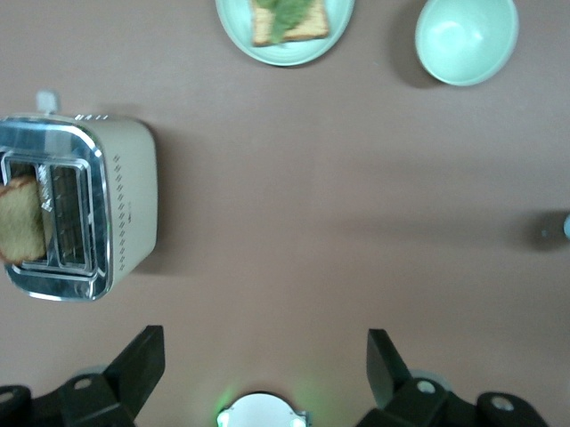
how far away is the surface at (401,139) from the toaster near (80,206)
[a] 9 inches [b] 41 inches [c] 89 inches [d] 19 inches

d

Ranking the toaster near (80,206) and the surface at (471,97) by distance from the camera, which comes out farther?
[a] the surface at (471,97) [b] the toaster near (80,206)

a

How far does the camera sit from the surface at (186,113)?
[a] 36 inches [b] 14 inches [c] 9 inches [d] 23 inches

d

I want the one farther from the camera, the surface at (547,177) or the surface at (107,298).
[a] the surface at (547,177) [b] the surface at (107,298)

b

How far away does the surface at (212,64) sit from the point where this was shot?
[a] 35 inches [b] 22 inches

b

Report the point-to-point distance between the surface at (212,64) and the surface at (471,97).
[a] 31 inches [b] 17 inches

b

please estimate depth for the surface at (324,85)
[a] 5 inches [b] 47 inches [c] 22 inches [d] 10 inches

c

